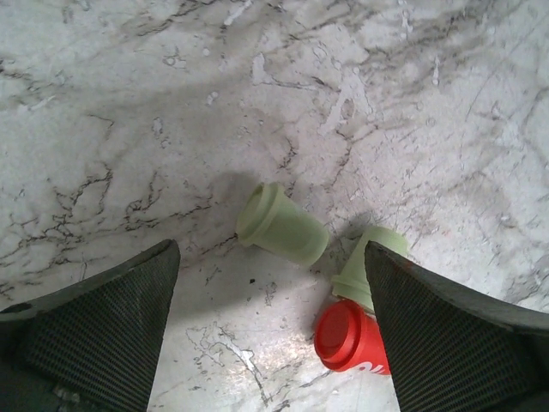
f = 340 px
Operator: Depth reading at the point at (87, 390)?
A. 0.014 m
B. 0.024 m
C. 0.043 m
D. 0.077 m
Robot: D
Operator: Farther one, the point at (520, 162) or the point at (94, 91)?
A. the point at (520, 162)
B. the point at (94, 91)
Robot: A
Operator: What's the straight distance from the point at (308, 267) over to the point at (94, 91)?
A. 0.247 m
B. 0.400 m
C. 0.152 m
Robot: C
